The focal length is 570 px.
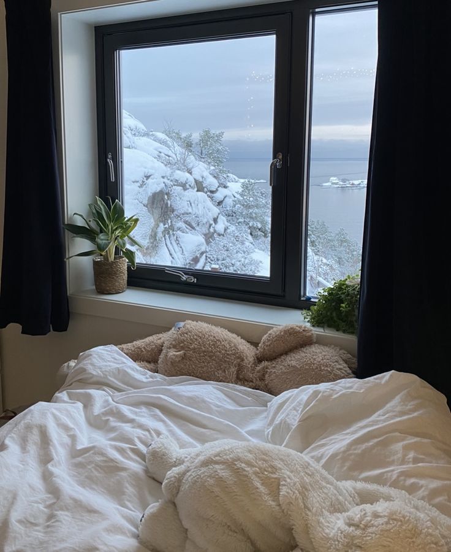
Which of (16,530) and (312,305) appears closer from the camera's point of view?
(16,530)

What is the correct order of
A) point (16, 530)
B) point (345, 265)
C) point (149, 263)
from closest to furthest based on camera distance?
point (16, 530) → point (345, 265) → point (149, 263)

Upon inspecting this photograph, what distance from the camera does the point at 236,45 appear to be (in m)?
2.23

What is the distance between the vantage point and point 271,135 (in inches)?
86.9

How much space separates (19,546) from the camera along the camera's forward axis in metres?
1.15

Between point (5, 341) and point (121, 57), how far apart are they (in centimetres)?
143

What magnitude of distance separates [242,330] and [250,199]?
56 cm

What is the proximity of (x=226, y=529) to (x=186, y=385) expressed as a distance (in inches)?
31.6

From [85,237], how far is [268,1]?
45.9 inches

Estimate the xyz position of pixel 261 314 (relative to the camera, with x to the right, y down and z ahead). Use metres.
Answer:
(0.14, 0.15, 2.17)

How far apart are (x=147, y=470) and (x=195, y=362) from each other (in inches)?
21.5

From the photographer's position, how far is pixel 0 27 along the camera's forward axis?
94.3 inches

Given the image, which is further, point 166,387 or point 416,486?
point 166,387

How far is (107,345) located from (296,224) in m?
0.87

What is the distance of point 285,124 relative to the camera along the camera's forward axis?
2.14m

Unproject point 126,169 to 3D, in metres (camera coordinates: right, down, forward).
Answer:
(-0.45, -0.48, 2.57)

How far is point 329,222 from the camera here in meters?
2.16

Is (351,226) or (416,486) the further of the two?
(351,226)

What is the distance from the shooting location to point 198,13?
2.24 m

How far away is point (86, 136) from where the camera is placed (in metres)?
2.51

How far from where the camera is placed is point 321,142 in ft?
6.98

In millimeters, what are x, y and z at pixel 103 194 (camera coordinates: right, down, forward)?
(-561, -375, 2604)

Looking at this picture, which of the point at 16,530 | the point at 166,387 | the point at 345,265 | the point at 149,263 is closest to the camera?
the point at 16,530
